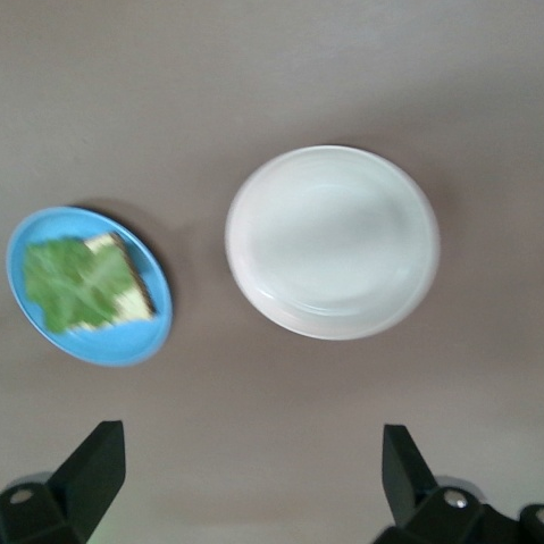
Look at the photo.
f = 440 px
wrist-cam gripper alignment to the cream plate seen at (332, 243) (centimetres) = right 6; up 6
required lateral move for the blue plate seen at (90, 344) = left
the cream plate seen at (332, 243) depth value (centimetres) = 43
approach-axis distance from fingertips to the blue plate seen at (90, 344) (centimetres) = 36
